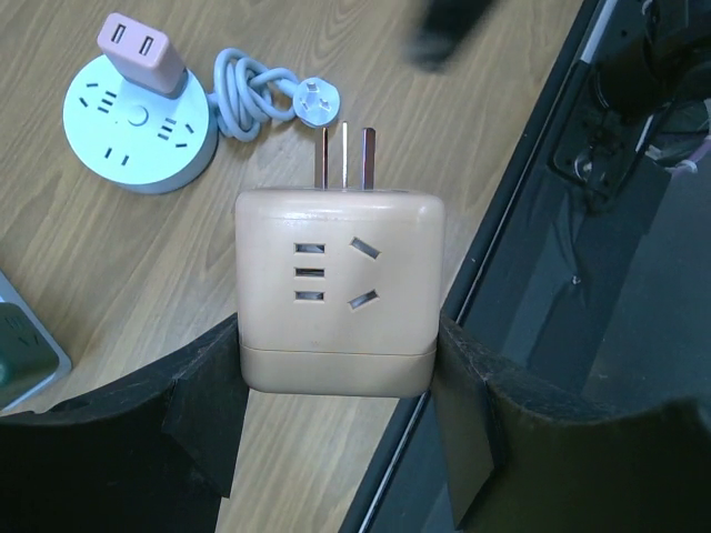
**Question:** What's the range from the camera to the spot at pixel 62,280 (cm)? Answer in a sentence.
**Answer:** Relative to the camera, the spot at pixel 62,280 sits at a depth of 32 cm.

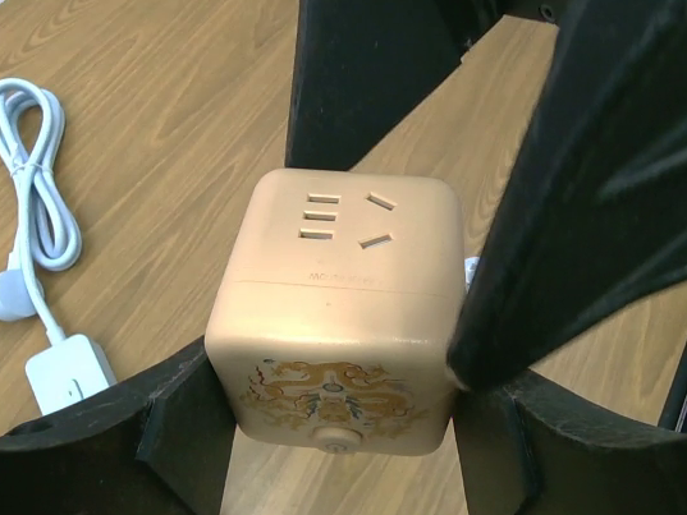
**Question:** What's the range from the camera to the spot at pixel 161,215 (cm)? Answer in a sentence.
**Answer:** Relative to the camera, the spot at pixel 161,215 sits at a depth of 42 cm.

